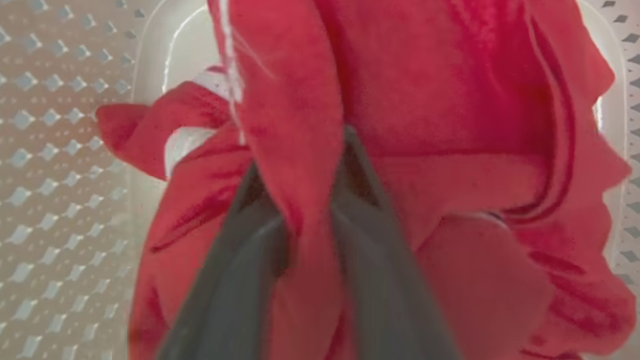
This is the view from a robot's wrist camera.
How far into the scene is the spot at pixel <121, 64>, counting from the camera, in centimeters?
Somewhere near 20.3 cm.
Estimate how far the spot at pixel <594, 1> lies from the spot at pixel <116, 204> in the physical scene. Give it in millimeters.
roughly 238 mm
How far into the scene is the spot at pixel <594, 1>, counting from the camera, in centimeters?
Its depth is about 20.6 cm.
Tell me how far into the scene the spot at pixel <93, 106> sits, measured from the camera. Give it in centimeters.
It's 19.4 cm away.
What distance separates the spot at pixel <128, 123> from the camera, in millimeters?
Maybe 214 mm.
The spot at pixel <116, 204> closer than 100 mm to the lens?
No.
